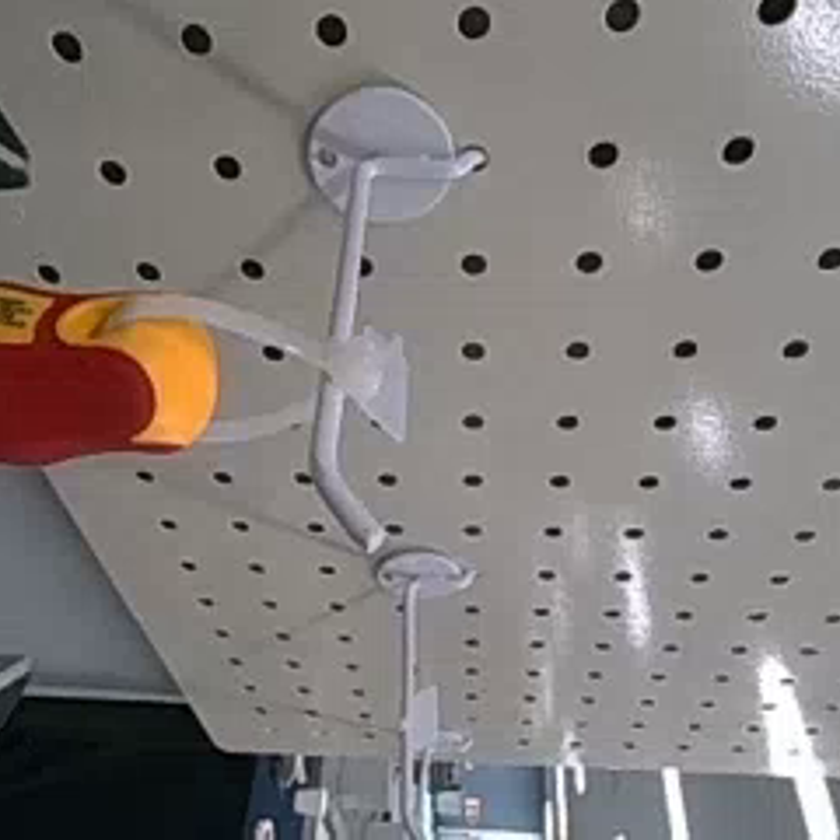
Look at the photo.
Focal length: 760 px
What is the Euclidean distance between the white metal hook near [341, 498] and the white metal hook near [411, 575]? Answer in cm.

19.3 centimetres.

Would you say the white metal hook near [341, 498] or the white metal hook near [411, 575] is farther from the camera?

The white metal hook near [411, 575].

